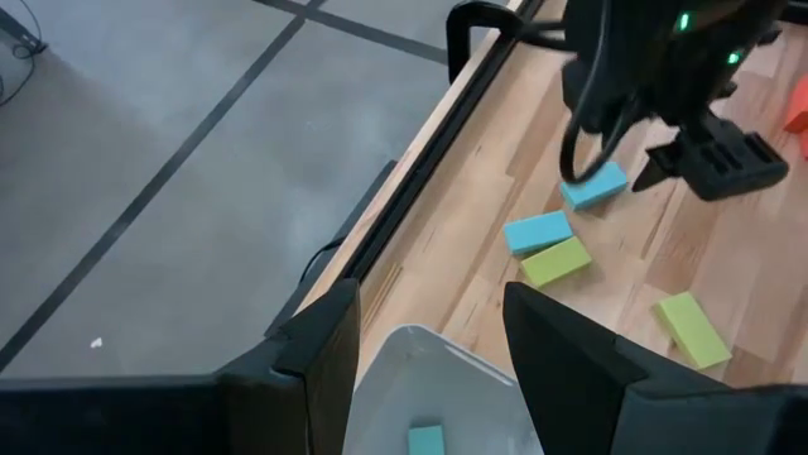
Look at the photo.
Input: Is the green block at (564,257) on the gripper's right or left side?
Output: Right
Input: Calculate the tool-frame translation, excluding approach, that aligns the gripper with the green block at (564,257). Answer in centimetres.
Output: Right by 14.0cm; down by 10.1cm
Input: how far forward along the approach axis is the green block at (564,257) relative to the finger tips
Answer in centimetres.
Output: 26.2cm
